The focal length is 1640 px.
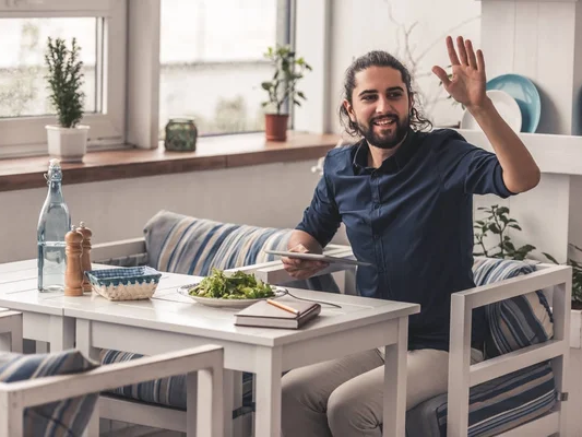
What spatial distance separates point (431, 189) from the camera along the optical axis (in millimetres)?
3999

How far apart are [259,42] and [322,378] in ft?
10.2

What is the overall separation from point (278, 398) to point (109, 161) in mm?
2418

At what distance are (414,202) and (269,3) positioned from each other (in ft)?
9.92

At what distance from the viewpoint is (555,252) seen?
499 cm

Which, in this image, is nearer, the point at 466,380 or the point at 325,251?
the point at 466,380

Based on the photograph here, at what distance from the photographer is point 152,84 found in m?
5.91

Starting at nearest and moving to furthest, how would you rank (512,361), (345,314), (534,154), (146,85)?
1. (345,314)
2. (512,361)
3. (534,154)
4. (146,85)

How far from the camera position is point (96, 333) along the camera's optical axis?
11.5ft

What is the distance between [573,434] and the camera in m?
4.81

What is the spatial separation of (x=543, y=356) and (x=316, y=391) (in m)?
0.68

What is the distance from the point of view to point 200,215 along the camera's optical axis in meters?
5.96

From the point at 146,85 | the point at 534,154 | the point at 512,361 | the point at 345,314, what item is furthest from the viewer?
the point at 146,85

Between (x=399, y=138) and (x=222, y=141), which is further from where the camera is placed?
(x=222, y=141)

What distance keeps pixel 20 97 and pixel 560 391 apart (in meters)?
2.17

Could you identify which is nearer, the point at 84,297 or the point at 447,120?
the point at 84,297

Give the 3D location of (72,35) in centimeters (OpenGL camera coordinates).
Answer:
(-76, 63, -569)

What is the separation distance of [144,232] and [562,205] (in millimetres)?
1274

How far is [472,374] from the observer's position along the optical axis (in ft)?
12.7

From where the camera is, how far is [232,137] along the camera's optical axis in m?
6.74

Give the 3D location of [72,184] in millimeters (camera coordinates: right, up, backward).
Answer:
(-689, 109, -5179)

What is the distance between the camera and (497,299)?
3.92 meters

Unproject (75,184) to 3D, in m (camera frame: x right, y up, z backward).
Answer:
(-0.68, 0.11, -5.22)
